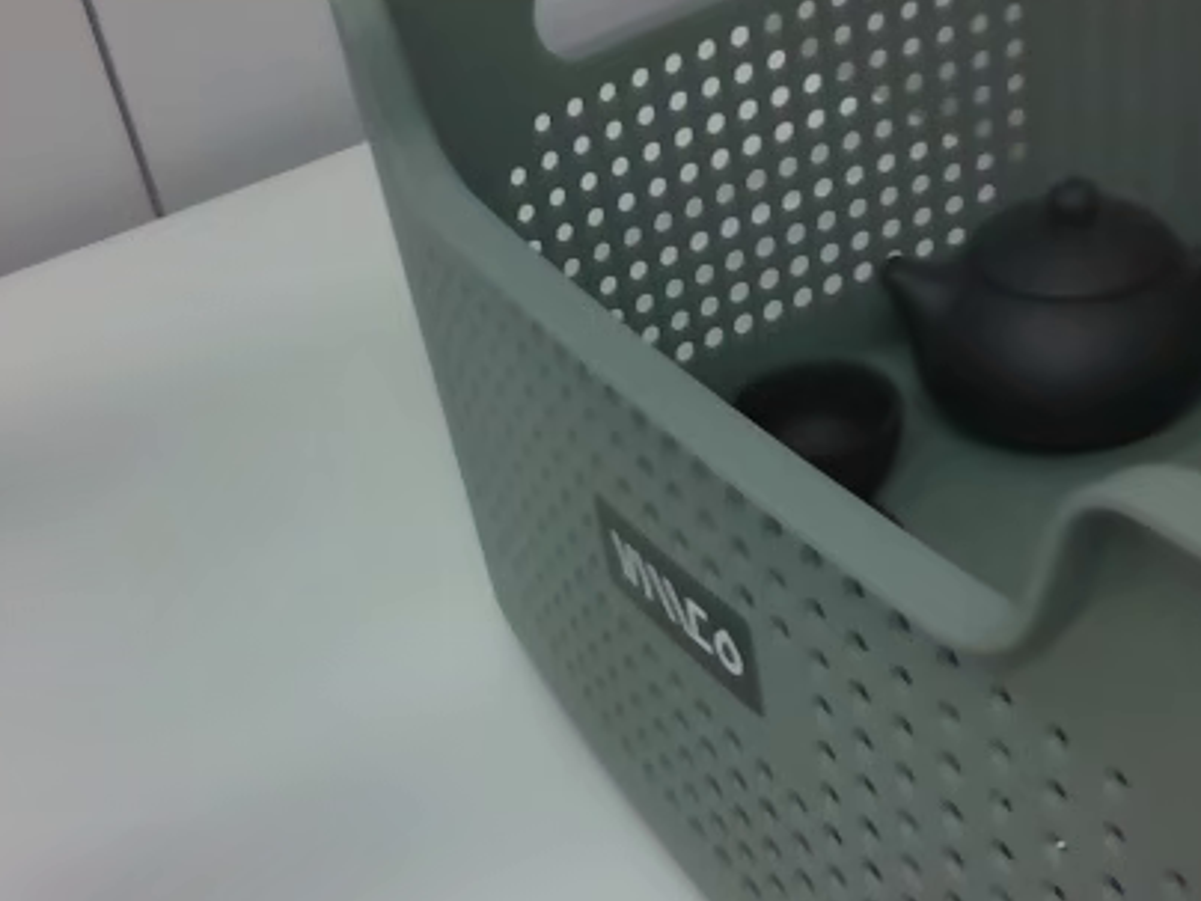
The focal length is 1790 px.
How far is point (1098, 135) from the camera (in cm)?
52.7
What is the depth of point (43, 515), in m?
0.584
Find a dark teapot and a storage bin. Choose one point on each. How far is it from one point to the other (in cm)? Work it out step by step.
Dark teapot: pixel (1068, 334), depth ~ 47.9 cm
Storage bin: pixel (1050, 768), depth ~ 23.9 cm
Offset in the image plane ~ 11.9 cm
Depth offset = 47.9 - 23.9 = 24.0 cm
Straight-line distance = sqrt(offset in the image plane**2 + depth offset**2) = sqrt(11.9**2 + 24.0**2) = 26.8 cm
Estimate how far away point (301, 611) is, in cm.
51.9
